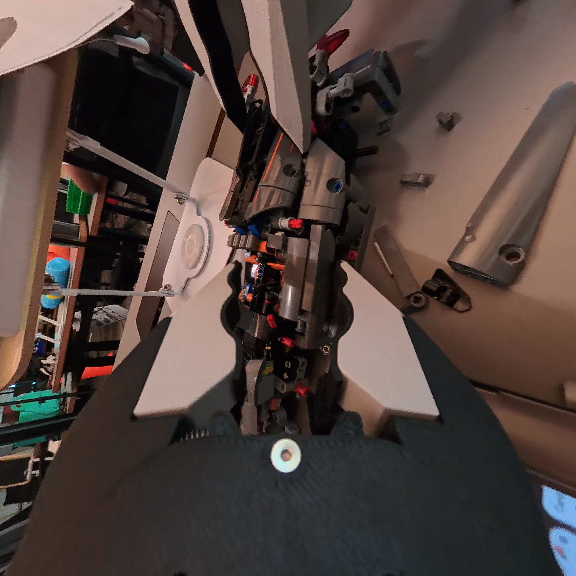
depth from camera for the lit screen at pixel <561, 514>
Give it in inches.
3 in
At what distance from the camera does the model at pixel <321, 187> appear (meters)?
0.13 m
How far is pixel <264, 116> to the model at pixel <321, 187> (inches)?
3 in
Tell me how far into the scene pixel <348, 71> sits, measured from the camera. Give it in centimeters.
14 cm
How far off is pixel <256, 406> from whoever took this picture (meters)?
0.16 m
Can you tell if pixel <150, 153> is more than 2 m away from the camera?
no
